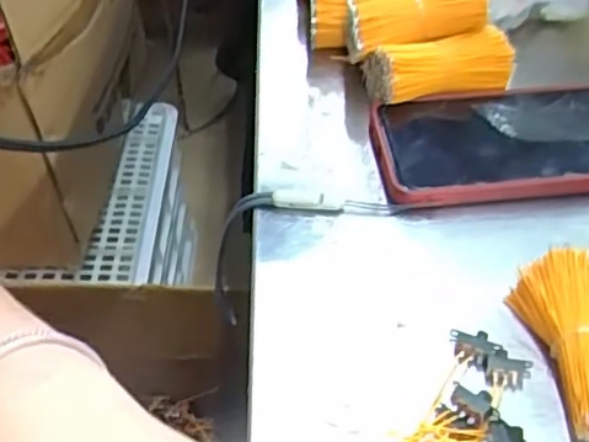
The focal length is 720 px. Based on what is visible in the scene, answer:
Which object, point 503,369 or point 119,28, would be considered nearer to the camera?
point 503,369

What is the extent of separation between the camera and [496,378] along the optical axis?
12.36 inches

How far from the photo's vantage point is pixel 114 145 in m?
1.04

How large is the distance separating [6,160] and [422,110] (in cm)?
47.7

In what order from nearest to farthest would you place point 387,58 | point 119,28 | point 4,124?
1. point 387,58
2. point 4,124
3. point 119,28

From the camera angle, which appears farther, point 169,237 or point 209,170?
point 209,170

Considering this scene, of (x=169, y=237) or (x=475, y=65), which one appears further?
(x=169, y=237)

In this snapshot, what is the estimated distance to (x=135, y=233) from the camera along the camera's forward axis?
985mm

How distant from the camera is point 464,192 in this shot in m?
0.38

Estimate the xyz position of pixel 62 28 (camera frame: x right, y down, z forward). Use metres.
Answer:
(-0.234, -0.193, 0.721)

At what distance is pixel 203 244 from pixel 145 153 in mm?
584

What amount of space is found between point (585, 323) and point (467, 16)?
20.1 cm

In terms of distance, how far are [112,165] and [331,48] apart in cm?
63.7

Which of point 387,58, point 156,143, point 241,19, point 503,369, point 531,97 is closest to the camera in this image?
point 503,369

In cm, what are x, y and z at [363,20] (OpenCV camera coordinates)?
(4.0, -11.6, 41.9)

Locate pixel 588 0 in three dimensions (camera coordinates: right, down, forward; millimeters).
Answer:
(195, -146, 481)

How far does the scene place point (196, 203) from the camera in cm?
156.7

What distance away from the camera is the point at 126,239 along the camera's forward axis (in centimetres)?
97.4

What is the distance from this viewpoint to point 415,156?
387mm

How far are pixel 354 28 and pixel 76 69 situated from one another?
44.0 cm

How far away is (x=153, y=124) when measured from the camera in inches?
42.32

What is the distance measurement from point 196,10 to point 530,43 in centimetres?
110.7

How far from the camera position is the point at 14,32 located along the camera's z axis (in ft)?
2.17
